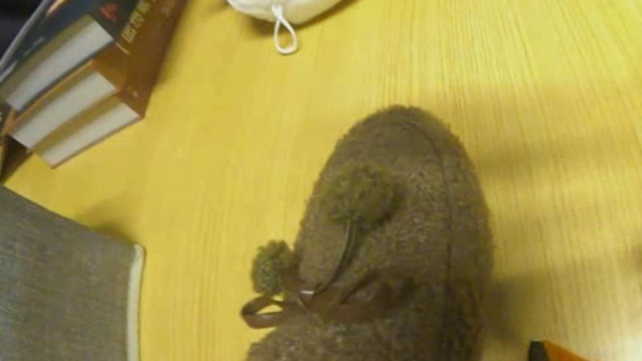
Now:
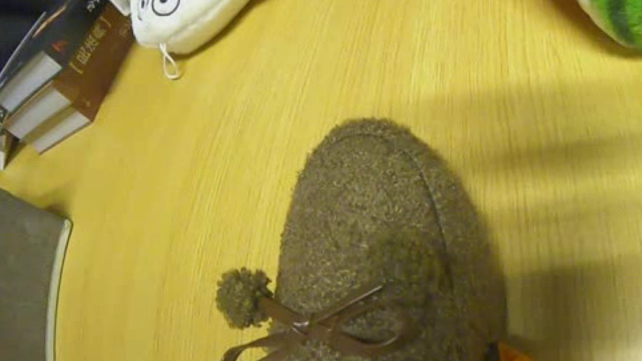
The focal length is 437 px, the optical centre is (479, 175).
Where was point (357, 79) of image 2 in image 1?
[596, 50]
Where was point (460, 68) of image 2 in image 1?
out of view
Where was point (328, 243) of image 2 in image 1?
out of view
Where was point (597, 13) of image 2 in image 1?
out of view
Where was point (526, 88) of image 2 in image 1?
out of view
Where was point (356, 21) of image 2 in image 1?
out of view
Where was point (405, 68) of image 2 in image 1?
out of view
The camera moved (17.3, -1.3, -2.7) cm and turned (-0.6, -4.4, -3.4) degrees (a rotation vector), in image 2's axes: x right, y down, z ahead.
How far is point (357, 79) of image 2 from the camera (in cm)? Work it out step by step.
In image 1: (596, 50)
Lens distortion: too large to triangulate
Estimated depth ≈ 26.7 cm
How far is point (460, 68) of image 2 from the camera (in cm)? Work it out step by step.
In image 1: out of view, so can't triangulate
Estimated depth ≈ 25.2 cm
